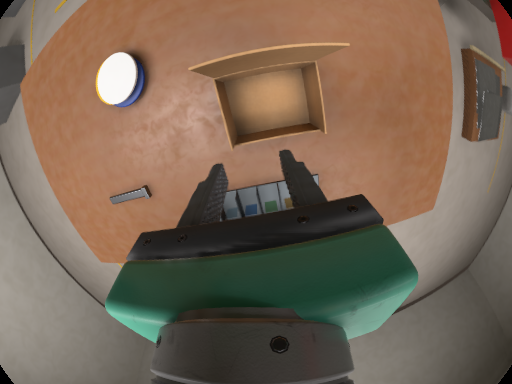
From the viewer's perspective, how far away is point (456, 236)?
1.952 meters

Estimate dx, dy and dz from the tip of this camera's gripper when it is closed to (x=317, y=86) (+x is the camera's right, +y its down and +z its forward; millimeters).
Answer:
(105, -151, 80)

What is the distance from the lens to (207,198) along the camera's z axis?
0.405 feet

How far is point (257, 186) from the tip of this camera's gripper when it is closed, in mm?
270

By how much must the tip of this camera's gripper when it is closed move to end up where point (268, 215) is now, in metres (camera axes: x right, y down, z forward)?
(0.008, 0.034, -0.109)

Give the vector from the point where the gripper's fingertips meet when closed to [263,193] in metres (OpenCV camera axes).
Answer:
(0.022, 0.028, 0.279)

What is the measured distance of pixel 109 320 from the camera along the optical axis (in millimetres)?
3218

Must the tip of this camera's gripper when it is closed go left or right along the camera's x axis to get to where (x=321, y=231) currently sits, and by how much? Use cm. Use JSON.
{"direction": "right", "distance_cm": 2.6}

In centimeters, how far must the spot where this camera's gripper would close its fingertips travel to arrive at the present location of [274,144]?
24.3

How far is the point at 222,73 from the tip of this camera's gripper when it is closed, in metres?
0.155

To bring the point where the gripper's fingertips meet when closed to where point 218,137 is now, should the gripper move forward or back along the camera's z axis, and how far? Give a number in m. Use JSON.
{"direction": "forward", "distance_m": 0.214}

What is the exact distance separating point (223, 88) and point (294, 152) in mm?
212

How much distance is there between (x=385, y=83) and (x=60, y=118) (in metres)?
0.945

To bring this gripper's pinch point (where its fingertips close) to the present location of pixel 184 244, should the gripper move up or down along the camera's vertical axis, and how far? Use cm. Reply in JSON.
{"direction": "down", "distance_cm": 4.6}

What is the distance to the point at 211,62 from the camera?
0.144 m

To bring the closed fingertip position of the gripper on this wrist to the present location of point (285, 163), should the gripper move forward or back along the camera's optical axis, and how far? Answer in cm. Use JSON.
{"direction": "back", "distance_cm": 3.9}

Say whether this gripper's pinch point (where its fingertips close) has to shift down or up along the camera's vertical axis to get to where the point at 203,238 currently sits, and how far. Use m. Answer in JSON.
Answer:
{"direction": "down", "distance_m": 0.043}

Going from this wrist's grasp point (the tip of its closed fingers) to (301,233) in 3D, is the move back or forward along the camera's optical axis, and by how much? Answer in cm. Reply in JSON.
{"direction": "back", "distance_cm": 12.1}

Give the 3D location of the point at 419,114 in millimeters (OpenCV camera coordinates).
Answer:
(461, -218, 348)

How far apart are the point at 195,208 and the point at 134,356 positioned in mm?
7244
